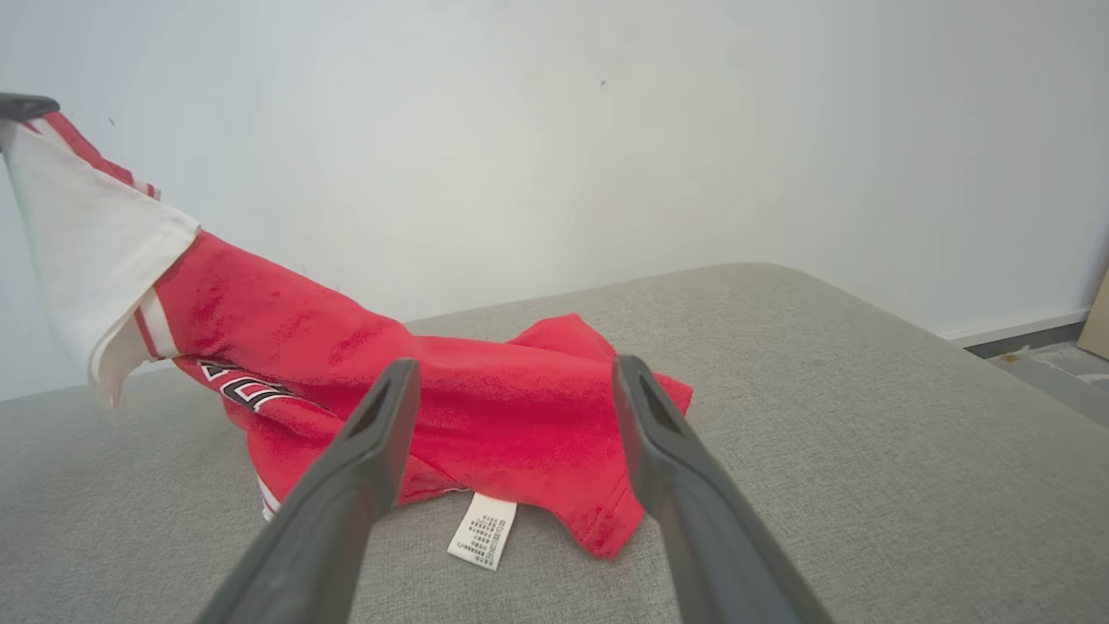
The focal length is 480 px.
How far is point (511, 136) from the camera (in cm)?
57.8
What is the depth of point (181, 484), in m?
0.286
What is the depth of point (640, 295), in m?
0.468
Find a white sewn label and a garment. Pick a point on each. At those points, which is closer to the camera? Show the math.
White sewn label: at (476, 545), depth ≈ 23.0 cm
Garment: at (280, 344), depth ≈ 26.2 cm
Compare the depths: 23.0 < 26.2
Closer: white sewn label
